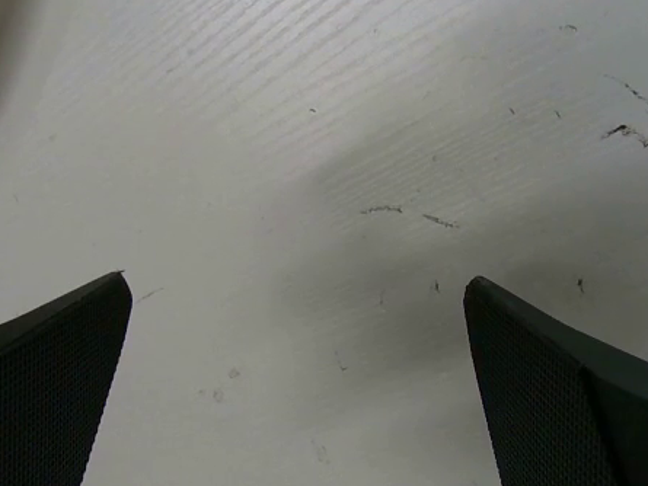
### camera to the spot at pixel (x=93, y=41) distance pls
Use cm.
about 22.7 cm

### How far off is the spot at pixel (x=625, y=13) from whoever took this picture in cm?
about 17.5 cm

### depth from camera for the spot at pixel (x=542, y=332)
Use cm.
about 10.5 cm

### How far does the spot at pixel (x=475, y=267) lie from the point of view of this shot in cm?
about 21.2 cm

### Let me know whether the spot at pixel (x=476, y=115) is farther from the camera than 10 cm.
yes

